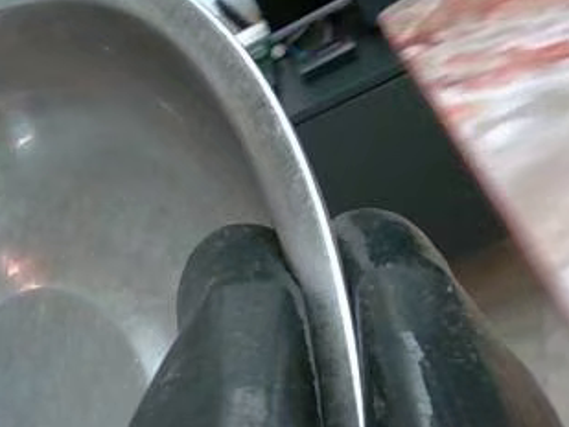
pixel x=124, y=170 depth: 15 cm
nearer the camera, pixel x=30, y=140 or pixel x=429, y=85: pixel x=30, y=140
pixel x=240, y=105 distance from viewpoint: 9 cm
estimated depth of pixel x=190, y=319: 7 cm
pixel x=512, y=188 distance from viewpoint: 34 cm
pixel x=133, y=94 depth: 14 cm
